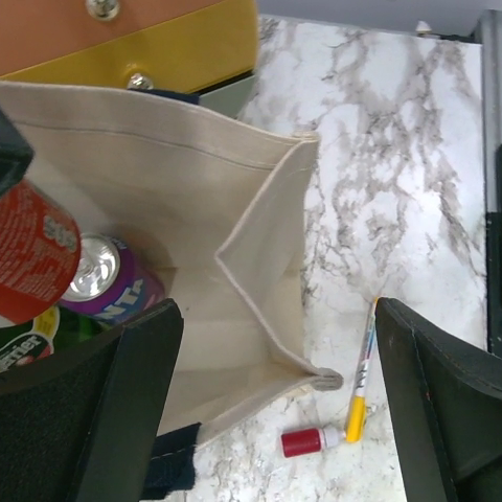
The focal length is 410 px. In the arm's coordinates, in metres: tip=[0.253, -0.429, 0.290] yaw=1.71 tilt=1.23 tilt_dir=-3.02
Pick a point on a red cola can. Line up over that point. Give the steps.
Red cola can: at (20, 248)
Spot straight below the gripper: (281, 372)
Offset right in the picture: about -0.096 m
Offset up in the picture: about 0.023 m
Picture right, in the arm's axes = (cos(yaw), sin(yaw)) = (cos(1.71), sin(1.71)) = (-0.139, 0.990)
Picture up, in the arm's axes = (-sin(yaw), cos(yaw)) = (-0.990, -0.139)
Move = offset right * picture right + offset up * picture up = -0.096 * (-0.139, 0.990) + 0.023 * (-0.990, -0.139) = (-0.009, -0.098) m
Target = tip + move = (0.253, -0.429) + (-0.009, -0.098) = (0.244, -0.527) m
Length of the move = sqrt((-0.009)^2 + (-0.098)^2) = 0.098 m
Lined up already (within 0.02 m)? 0.098 >= 0.02, so no
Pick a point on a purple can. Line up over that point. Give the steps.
Purple can: at (111, 288)
Spot straight below the gripper: (281, 372)
Offset right in the picture: about -0.128 m
Offset up in the picture: about 0.053 m
Picture right, in the arm's axes = (cos(yaw), sin(yaw)) = (cos(1.71), sin(1.71)) = (-0.139, 0.990)
Picture up, in the arm's axes = (-sin(yaw), cos(yaw)) = (-0.990, -0.139)
Move = offset right * picture right + offset up * picture up = -0.128 * (-0.139, 0.990) + 0.053 * (-0.990, -0.139) = (-0.035, -0.134) m
Target = tip + move = (0.253, -0.429) + (-0.035, -0.134) = (0.218, -0.563) m
Length of the move = sqrt((-0.035)^2 + (-0.134)^2) = 0.138 m
Lined up already (within 0.02 m)? 0.138 >= 0.02, so no
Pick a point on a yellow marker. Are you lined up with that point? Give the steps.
Yellow marker: at (358, 408)
Spot straight below the gripper: (281, 372)
Offset right in the picture: about 0.072 m
Offset up in the picture: about -0.034 m
Picture right, in the arm's axes = (cos(yaw), sin(yaw)) = (cos(1.71), sin(1.71)) = (-0.139, 0.990)
Picture up, in the arm's axes = (-sin(yaw), cos(yaw)) = (-0.990, -0.139)
Move = offset right * picture right + offset up * picture up = 0.072 * (-0.139, 0.990) + (-0.034) * (-0.990, -0.139) = (0.024, 0.076) m
Target = tip + move = (0.253, -0.429) + (0.024, 0.076) = (0.277, -0.353) m
Length of the move = sqrt(0.024^2 + 0.076^2) = 0.080 m
Lined up (within 0.02 m)? 0.080 >= 0.02, so no
